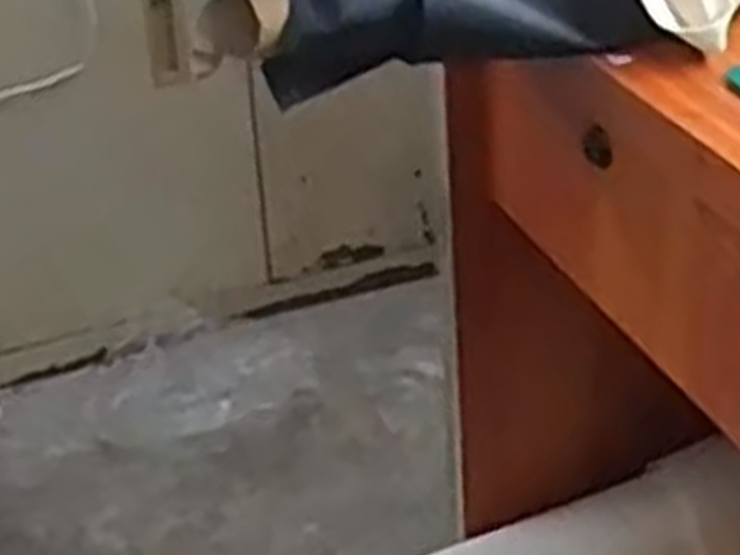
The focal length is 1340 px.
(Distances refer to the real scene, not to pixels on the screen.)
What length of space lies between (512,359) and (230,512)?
22.74 inches

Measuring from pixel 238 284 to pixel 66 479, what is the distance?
37.3 centimetres

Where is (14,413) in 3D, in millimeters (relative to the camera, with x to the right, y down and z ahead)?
(-418, 160, 1575)

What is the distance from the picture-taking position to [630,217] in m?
0.671

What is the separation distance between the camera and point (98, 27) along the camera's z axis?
1.402 meters

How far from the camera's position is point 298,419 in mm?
1510

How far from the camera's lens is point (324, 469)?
1.421 metres

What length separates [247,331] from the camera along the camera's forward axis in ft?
5.257

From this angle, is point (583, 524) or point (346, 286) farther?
point (346, 286)

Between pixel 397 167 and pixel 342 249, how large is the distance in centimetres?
12.7

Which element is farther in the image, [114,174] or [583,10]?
[114,174]

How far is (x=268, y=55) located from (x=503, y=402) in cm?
40.0

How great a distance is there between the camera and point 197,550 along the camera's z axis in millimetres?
1378

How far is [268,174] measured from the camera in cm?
163.6

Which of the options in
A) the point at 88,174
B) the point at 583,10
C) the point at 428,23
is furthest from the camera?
the point at 88,174

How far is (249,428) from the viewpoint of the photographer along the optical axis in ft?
4.912

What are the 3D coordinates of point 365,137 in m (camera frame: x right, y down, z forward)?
(-0.006, -0.173, 1.647)

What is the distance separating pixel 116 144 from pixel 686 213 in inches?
40.67

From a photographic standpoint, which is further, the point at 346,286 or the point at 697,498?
the point at 346,286

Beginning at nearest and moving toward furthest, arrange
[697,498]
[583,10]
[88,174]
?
[583,10], [697,498], [88,174]

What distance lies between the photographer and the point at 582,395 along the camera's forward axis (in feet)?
3.188

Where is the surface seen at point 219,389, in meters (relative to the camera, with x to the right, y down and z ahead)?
(-0.169, 0.125, 1.512)

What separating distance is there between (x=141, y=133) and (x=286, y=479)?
433mm
